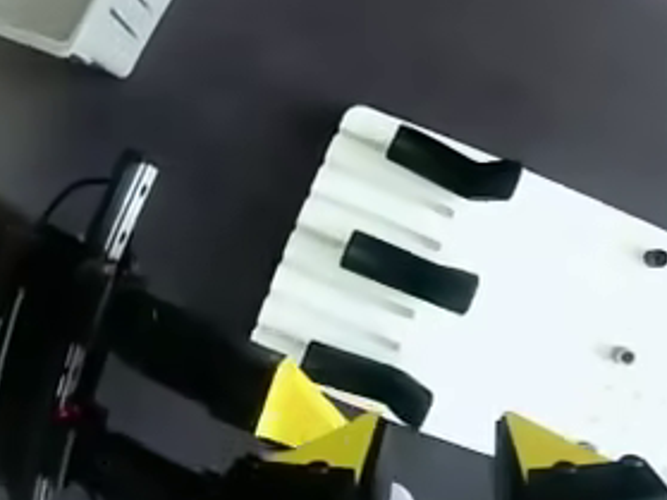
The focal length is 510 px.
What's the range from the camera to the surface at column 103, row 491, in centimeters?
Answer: 12.5cm.
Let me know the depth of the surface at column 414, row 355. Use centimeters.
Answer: 26.8cm.
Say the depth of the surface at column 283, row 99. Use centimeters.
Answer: 30.0cm.
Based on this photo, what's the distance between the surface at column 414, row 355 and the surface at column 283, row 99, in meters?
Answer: 0.169m.
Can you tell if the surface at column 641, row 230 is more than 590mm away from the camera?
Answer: No.
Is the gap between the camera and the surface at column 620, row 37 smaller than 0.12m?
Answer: No.
